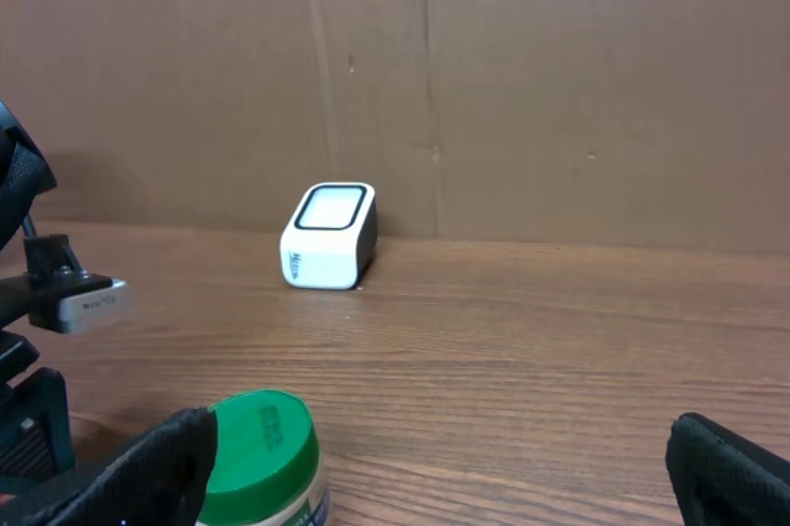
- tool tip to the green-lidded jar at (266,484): 15.6cm
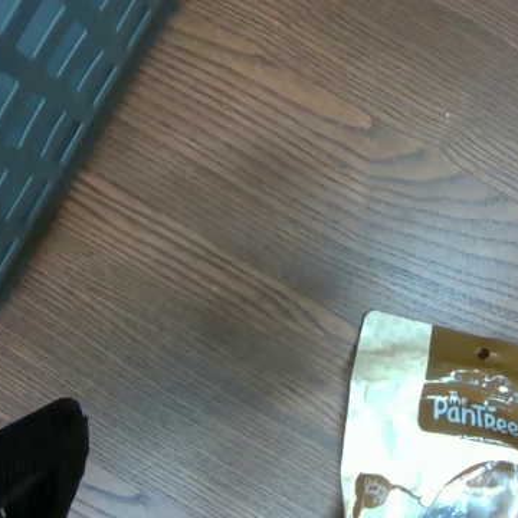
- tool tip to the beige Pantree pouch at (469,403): 21.4cm
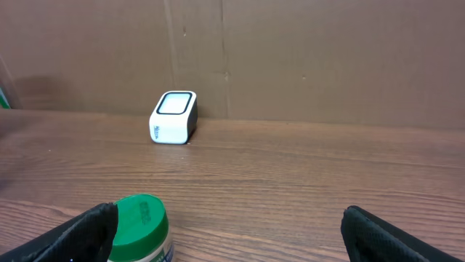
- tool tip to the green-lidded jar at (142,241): 15.6cm
